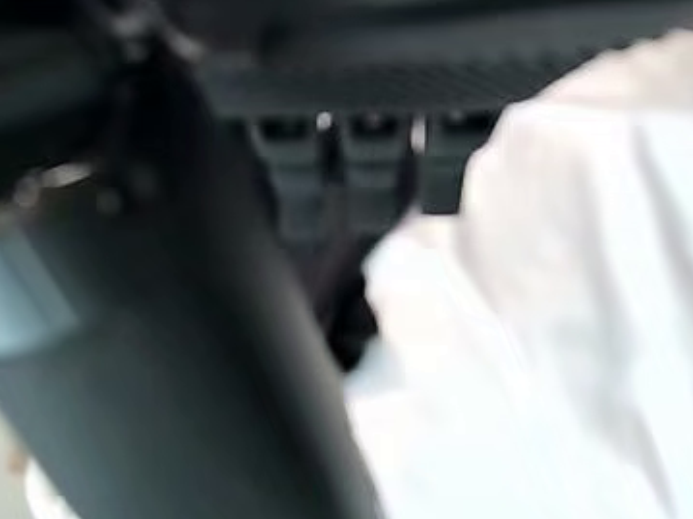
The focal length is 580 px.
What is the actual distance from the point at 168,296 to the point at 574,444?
26.4cm

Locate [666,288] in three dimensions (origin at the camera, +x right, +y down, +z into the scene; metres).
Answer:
(0.145, 0.013, 0.258)

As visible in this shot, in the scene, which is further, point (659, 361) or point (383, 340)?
point (383, 340)

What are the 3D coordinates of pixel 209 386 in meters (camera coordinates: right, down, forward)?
(-0.015, 0.013, 0.063)

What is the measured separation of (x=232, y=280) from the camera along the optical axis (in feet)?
0.209

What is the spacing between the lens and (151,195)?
0.190 ft

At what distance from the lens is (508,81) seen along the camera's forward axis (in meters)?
0.063

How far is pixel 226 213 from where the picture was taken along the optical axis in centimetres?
6.4

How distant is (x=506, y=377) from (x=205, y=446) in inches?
9.34

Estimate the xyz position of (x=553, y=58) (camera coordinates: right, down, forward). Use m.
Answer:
(0.021, -0.020, 0.057)

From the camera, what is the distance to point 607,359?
0.265 m

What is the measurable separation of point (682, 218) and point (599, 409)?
96mm

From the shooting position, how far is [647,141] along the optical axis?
26.6cm

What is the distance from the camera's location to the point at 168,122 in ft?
0.194

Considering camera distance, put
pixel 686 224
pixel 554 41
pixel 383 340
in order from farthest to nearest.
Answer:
1. pixel 383 340
2. pixel 686 224
3. pixel 554 41

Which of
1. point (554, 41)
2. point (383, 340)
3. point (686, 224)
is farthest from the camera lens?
point (383, 340)

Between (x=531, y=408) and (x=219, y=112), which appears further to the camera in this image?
(x=531, y=408)

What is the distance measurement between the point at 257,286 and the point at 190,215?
0.011 meters

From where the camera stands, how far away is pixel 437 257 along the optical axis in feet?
1.009

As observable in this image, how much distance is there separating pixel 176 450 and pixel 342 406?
2.3 cm

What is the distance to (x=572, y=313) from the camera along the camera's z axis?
26.8 centimetres

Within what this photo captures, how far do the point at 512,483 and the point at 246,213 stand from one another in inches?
10.44

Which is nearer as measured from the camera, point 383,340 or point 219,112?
point 219,112
